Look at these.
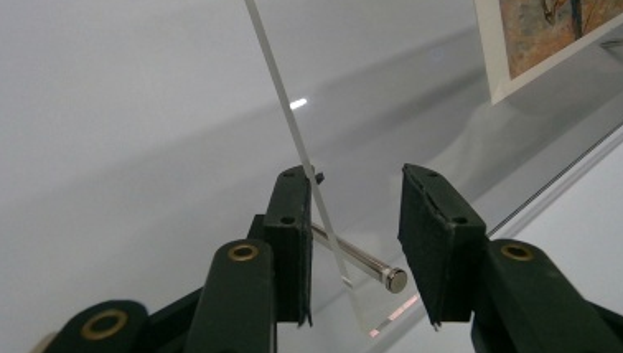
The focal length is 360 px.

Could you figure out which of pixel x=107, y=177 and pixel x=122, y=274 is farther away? Pixel x=107, y=177 lies farther out.
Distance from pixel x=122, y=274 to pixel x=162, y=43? I get 15.4 centimetres.
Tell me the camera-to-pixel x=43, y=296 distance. Close to 13.9 centimetres.
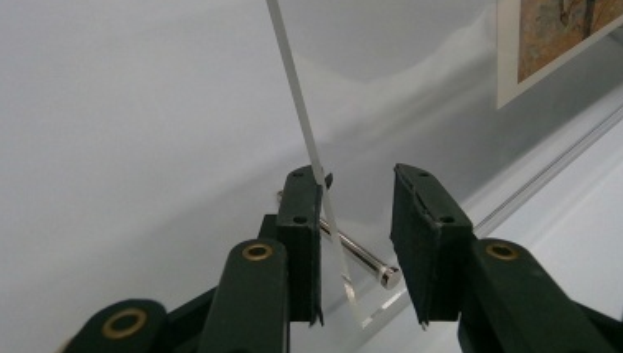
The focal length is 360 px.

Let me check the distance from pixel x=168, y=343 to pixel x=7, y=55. About 23.3 centimetres, straight-line.
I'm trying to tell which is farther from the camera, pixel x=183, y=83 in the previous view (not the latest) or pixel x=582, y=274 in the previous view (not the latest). Pixel x=183, y=83 in the previous view (not the latest) is more distant.
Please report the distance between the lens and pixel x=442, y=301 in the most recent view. It's about 8.0 centimetres away.
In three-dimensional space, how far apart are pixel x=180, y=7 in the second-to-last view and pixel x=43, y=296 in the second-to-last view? Close to 20.7 centimetres.
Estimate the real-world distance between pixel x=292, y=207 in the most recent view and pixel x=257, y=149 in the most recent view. It's about 10.3 centimetres.
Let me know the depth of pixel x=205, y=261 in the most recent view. The depth is 15.1 centimetres.
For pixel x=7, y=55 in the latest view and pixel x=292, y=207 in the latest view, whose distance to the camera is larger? Pixel x=7, y=55 in the latest view, it's more distant.
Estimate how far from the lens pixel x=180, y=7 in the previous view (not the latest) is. Approximately 25.9 centimetres.
